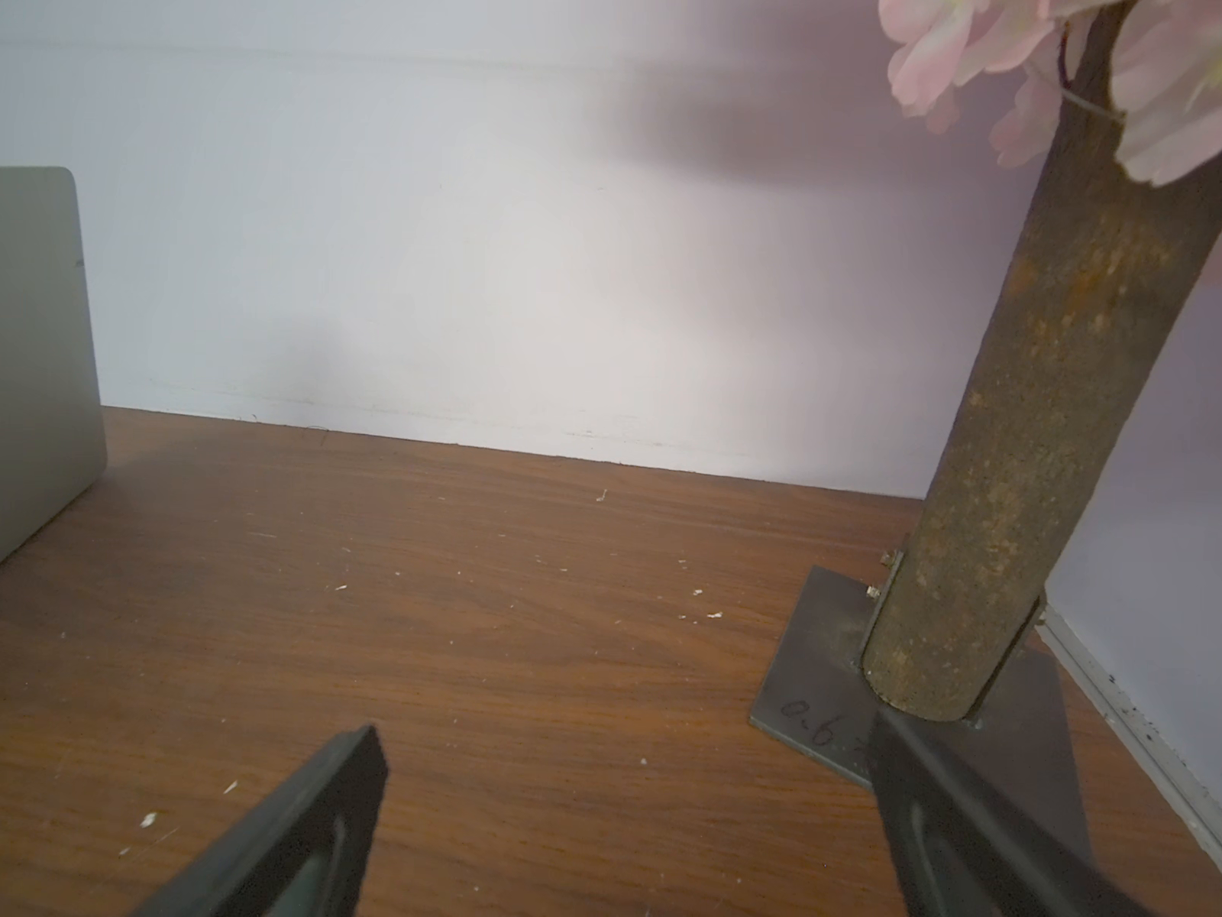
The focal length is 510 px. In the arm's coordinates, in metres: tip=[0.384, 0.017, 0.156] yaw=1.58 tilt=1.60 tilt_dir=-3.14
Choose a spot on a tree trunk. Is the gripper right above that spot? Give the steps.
Tree trunk: pixel (1041, 399)
Spot straight below the gripper: below the picture
Error right in the picture ≈ 0.168 m
Error up in the picture ≈ 0.127 m
Picture right, in the arm's axes = (cos(yaw), sin(yaw)) = (cos(1.58), sin(1.58)) = (-0.009, 1.000)
Picture up, in the arm's axes = (-sin(yaw), cos(yaw)) = (-1.000, -0.009)
Move = error right × picture right + error up × picture up = 0.168 × (-0.009, 1.000) + 0.127 × (-1.000, -0.009) = (-0.129, 0.167) m
New position = tip + move = (0.384, 0.017) + (-0.129, 0.167) = (0.255, 0.184) m
Length of the move = √((-0.129)² + 0.167²) = 0.211 m
Lined up (within 0.02 m)? 0.211 ≥ 0.02, so no
